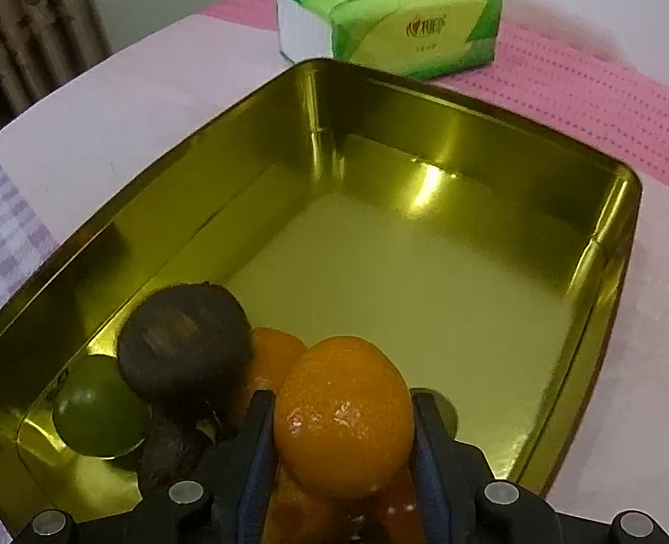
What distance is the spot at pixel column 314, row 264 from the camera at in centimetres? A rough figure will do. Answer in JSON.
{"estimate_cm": 20}
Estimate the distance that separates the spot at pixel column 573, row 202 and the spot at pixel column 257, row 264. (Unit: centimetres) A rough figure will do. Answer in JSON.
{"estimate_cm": 15}
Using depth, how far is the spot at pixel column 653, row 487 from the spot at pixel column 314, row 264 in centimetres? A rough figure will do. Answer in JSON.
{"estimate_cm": 17}
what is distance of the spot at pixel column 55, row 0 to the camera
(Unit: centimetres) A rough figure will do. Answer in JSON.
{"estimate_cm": 78}
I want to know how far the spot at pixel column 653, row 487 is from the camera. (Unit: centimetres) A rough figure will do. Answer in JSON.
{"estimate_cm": 13}
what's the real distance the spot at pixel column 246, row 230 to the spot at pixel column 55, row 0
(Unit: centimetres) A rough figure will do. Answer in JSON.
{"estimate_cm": 102}
